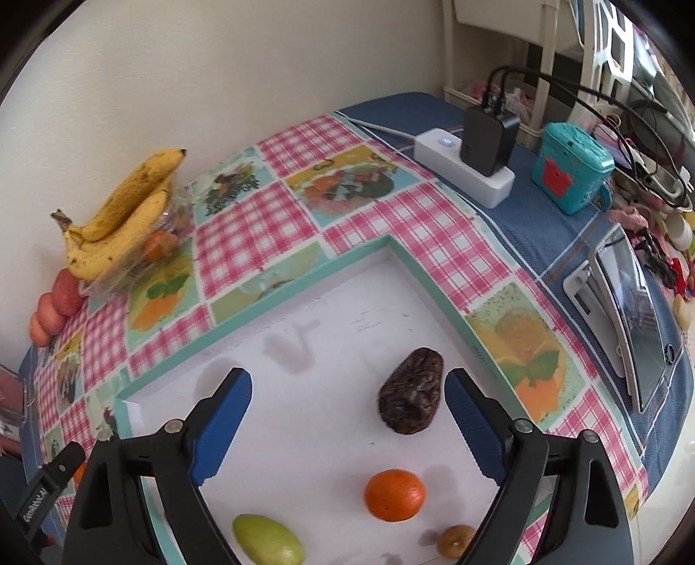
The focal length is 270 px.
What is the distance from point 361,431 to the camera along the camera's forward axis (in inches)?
6.42

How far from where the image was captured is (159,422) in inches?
7.15

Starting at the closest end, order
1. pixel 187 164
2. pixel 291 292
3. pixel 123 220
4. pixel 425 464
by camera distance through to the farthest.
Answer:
pixel 425 464 < pixel 291 292 < pixel 123 220 < pixel 187 164

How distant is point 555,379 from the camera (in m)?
0.15

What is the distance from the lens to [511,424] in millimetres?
66

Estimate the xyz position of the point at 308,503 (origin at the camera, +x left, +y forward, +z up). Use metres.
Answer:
(0.026, 0.143, -0.142)

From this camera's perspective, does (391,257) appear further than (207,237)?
No

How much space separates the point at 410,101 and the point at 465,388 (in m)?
0.47

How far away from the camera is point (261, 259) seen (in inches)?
9.18

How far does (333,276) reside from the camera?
20.2 cm

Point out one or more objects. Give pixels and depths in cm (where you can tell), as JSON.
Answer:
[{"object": "tray", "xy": [304, 304], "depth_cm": 20.9}, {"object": "green fruit", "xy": [267, 539]}, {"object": "avocado", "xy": [411, 398], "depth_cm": 13.8}, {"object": "teal box", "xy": [574, 167]}, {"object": "small brown fruit", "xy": [456, 541]}, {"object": "tablet", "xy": [630, 322]}]

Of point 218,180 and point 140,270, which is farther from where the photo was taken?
point 218,180

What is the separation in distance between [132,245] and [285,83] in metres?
0.32

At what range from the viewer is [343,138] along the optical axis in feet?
1.05

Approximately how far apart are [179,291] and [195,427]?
217mm

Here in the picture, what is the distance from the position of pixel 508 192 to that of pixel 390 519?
0.31 metres

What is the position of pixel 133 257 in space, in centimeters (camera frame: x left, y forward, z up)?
(23.6, 22.2, 4.6)

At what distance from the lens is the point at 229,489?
0.15m
